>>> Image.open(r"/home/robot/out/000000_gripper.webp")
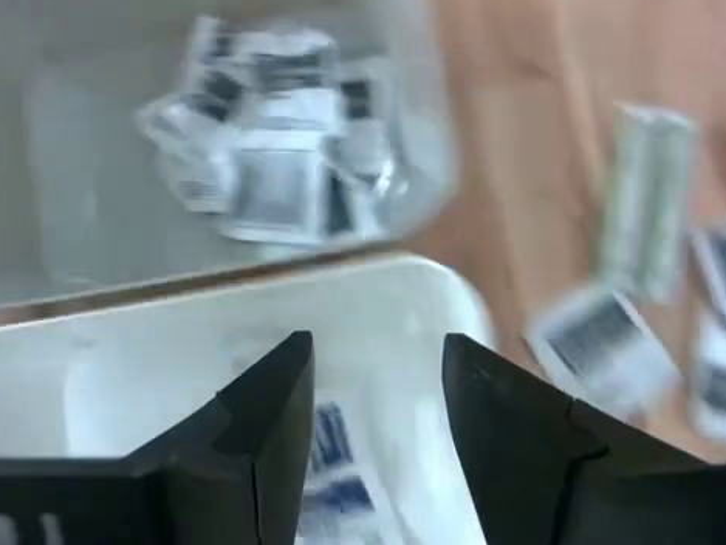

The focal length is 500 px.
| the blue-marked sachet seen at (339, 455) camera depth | 213 millimeters |
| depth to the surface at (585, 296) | 226 millimeters |
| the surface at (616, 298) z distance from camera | 226 millimeters |
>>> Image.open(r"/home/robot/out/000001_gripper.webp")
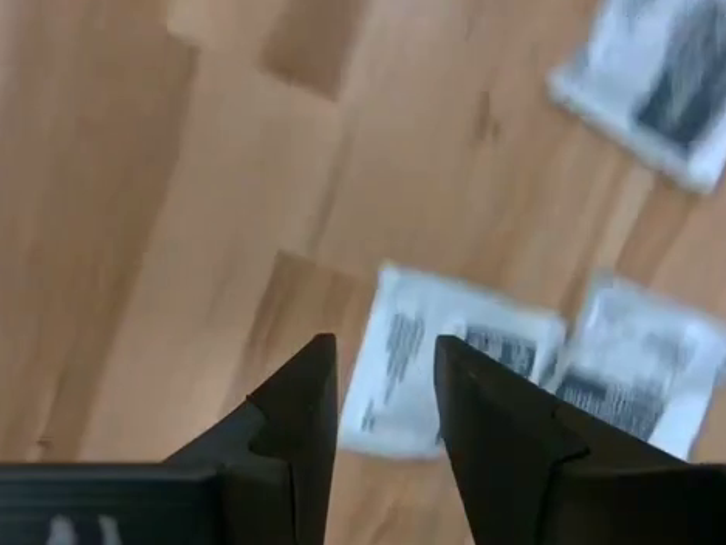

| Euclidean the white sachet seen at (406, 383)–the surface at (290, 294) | 40 millimeters |
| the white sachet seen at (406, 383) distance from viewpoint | 138 millimeters |
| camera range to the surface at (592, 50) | 128 millimeters |
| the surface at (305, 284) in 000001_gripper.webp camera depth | 129 millimeters |
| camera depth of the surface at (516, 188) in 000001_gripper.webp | 133 millimeters |
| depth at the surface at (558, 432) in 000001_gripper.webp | 65 millimeters |
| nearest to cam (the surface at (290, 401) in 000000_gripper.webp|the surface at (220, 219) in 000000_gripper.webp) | The surface at (290, 401) in 000000_gripper.webp |
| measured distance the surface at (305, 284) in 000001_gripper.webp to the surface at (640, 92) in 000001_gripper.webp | 100 millimeters |
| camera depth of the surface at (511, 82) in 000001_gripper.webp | 128 millimeters |
